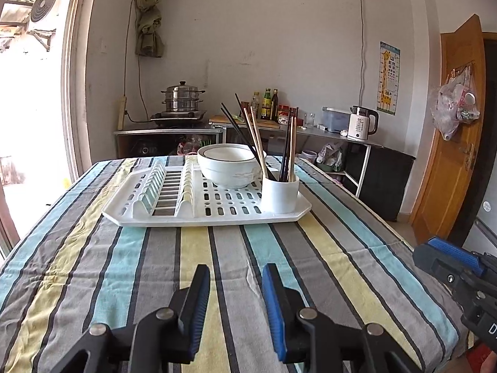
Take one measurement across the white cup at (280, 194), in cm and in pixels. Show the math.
Physical span ≈ 6.3 cm
Endpoints: (261, 193), (297, 196)
Span in pixels = √((297 - 261)² + (196 - 193)²) = 36 px
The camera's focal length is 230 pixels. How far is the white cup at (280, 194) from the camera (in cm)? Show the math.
Distance = focal length · physical span / span in pixels = 230 · 6.3 / 36 = 40.2 cm
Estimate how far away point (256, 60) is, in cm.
146.2
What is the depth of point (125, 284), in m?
0.244
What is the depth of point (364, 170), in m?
1.378
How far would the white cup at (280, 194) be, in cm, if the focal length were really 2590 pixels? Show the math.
Distance = focal length · physical span / span in pixels = 2590 · 6.3 / 36 = 453.2 cm
